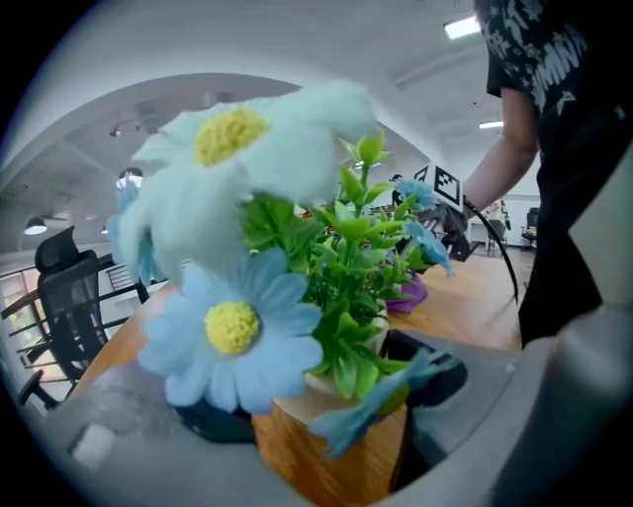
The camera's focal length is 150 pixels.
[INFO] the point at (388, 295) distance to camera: 0.116 m.
